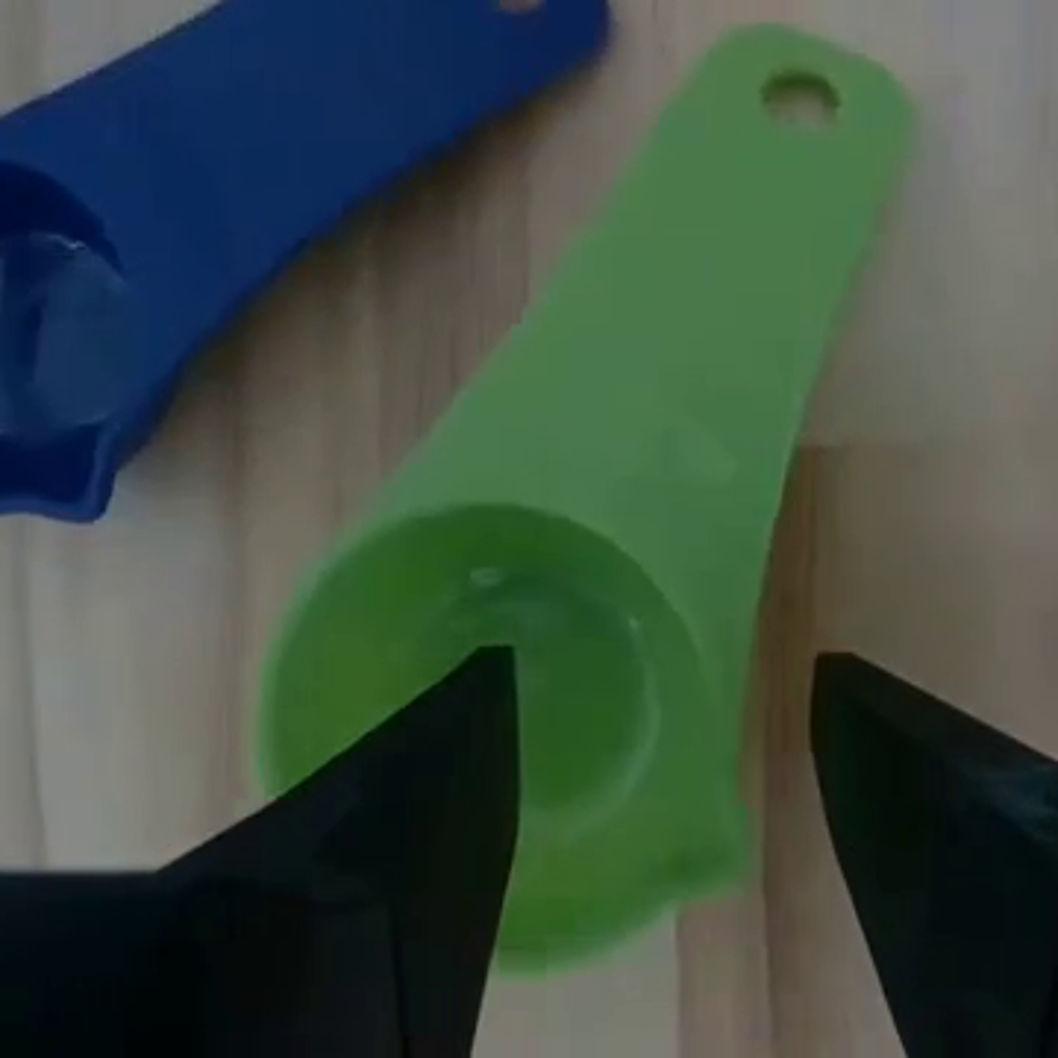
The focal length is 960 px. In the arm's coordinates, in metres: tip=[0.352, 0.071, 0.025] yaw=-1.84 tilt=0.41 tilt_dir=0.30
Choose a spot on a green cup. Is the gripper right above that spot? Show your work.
Green cup: pixel (556, 539)
Where the gripper would land: (688, 704)
Error right in the picture ≈ -0.012 m
Error up in the picture ≈ 0.018 m
Picture right, in the arm's axes = (cos(yaw), sin(yaw)) = (cos(-1.84), sin(-1.84)) = (-0.266, -0.964)
Picture up, in the arm's axes = (-sin(yaw), cos(yaw)) = (0.964, -0.266)
Move = error right · picture right + error up · picture up = -0.012 · (-0.266, -0.964) + 0.018 · (0.964, -0.266) = (0.021, 0.007) m
New position = tip + move = (0.352, 0.071) + (0.021, 0.007) = (0.373, 0.078) m
Distance to move = √(0.021² + 0.007²) = 0.022 m
Lined up (within 0.02 m)? 0.022 ≥ 0.02, so no
